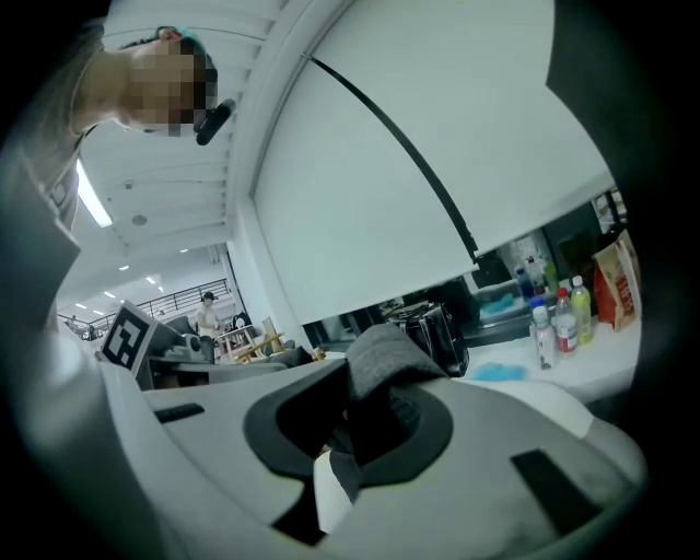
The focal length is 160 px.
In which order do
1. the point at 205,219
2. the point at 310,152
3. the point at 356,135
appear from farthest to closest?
1. the point at 205,219
2. the point at 310,152
3. the point at 356,135

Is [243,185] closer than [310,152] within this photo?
No

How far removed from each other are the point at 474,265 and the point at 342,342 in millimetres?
1388

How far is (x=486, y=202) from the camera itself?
0.407 meters

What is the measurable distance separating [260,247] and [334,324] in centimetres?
125.5

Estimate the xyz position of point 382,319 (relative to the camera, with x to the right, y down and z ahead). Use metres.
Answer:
(0.224, 0.306, 1.184)

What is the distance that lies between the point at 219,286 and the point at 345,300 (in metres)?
4.760

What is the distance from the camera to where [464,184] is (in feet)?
1.425

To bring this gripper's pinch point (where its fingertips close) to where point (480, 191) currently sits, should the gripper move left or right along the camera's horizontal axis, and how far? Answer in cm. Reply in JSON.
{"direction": "right", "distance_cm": 41.1}

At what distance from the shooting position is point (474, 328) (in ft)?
2.227

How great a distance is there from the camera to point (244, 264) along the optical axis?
7.080 ft

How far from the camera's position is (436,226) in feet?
1.775

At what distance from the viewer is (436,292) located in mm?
925

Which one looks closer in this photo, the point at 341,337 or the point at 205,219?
the point at 341,337

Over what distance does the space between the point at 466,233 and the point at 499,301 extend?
66.1 cm

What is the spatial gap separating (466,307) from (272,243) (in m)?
1.793

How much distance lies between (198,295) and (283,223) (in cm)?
433.0

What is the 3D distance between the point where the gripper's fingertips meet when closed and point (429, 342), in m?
0.569

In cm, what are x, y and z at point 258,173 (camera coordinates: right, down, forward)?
(-105.9, -119.6, 155.6)

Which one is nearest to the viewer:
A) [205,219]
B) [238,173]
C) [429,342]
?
[429,342]

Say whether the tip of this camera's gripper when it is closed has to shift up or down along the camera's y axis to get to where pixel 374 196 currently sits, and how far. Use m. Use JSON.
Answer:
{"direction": "up", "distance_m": 0.415}

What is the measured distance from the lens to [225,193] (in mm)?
1882

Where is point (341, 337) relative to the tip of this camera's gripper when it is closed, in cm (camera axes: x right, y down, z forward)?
(-10.3, 60.0, 166.0)

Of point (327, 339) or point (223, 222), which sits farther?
point (223, 222)

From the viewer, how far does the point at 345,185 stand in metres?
0.781

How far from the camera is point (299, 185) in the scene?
105.8 centimetres

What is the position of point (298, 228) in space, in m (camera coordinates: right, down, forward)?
(-0.412, -0.386, 1.209)
